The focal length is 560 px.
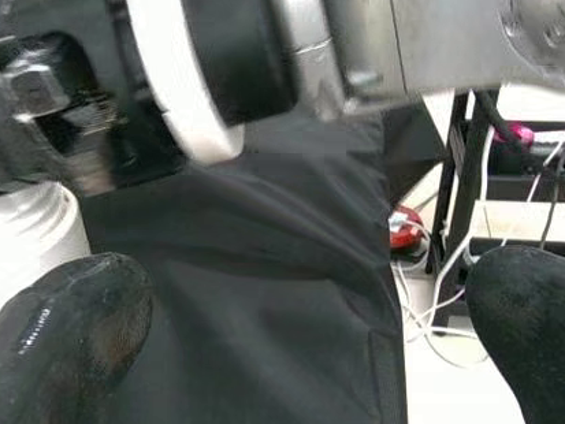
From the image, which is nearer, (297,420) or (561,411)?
(561,411)

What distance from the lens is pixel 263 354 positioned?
0.18 meters

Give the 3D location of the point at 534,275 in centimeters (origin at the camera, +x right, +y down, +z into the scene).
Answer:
(3.8, 1.0, 8.6)

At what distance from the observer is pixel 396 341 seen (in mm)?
191

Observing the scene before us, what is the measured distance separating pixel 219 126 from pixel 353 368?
9.2 cm

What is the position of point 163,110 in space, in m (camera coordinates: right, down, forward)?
(-0.025, -0.021, 0.117)

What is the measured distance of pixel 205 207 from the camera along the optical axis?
8.58 inches

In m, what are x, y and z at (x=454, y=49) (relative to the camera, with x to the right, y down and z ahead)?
(0.039, -0.036, 0.129)

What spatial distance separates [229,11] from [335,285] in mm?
117

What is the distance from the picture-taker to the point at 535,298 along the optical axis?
0.273 feet

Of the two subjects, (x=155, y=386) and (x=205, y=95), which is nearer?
(x=205, y=95)

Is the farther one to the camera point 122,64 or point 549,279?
point 122,64

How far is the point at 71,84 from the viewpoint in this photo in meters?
0.11

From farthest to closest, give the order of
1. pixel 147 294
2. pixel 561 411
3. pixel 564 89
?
pixel 564 89, pixel 147 294, pixel 561 411

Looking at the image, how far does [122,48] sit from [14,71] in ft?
0.07

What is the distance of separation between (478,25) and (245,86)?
53mm

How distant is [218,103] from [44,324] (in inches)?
2.57

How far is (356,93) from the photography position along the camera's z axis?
13.0 cm

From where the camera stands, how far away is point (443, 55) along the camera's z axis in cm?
13.0

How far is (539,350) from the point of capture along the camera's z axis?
0.264 ft

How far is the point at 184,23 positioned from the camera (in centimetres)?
11.2

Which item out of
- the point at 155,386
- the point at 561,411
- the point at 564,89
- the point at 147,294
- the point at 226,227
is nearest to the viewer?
the point at 561,411

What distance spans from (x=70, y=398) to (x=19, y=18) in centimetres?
8.4
